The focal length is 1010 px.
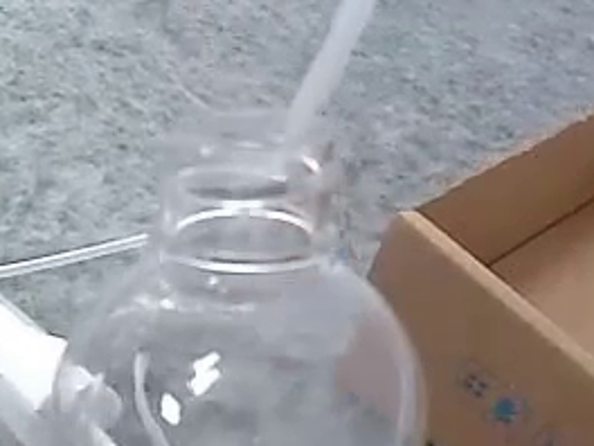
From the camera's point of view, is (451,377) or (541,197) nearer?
(451,377)

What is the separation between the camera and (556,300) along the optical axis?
32.2 cm

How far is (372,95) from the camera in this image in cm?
38.3

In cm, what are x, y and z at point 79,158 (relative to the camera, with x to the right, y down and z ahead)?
(-6.8, -2.0, 31.8)

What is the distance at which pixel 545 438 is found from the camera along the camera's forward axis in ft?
0.77

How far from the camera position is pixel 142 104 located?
0.34 meters

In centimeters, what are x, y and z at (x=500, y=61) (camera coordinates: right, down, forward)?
(8.4, -6.6, 42.4)

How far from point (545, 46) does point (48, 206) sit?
0.792ft

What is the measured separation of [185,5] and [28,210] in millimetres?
135

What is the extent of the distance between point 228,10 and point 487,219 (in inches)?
6.20

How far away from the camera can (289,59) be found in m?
0.39

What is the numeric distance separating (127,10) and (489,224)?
0.552ft

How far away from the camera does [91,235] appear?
294 mm

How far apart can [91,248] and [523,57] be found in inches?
8.80

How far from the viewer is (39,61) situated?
35.1 centimetres

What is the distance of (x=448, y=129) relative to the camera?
14.90 inches

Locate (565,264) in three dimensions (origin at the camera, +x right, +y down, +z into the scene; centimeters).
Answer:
(8.8, 1.4, 33.6)

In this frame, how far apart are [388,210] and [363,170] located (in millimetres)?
20

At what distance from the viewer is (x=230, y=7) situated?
0.41 metres
